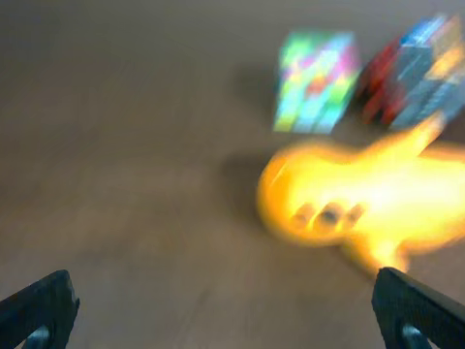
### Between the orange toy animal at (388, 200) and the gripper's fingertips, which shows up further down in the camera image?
the gripper's fingertips

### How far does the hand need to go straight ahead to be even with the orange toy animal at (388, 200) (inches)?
3.5

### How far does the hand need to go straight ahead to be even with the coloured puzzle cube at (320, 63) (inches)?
8.3

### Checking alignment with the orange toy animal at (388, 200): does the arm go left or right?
right

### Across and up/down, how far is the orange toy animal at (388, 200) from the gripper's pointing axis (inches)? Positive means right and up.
[3.8, -0.9]

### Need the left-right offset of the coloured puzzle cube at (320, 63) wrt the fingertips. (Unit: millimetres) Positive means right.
79

